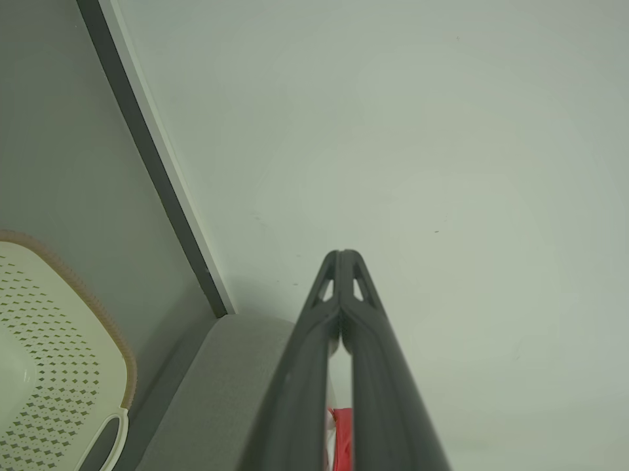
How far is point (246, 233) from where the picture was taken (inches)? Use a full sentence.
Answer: The camera sees point (246, 233) at a depth of 29.2 in.
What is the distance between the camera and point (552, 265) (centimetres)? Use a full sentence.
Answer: The z-distance from the camera to point (552, 265) is 64.2 cm.
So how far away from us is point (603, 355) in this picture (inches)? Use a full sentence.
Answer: The range from the camera to point (603, 355) is 28.7 in.
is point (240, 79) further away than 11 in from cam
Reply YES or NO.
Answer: YES
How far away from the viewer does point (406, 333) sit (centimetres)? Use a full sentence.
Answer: From the viewpoint of this photo, point (406, 333) is 81.3 cm away.
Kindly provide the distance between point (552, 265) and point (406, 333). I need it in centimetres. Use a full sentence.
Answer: The actual distance between point (552, 265) and point (406, 333) is close to 38.5 cm.
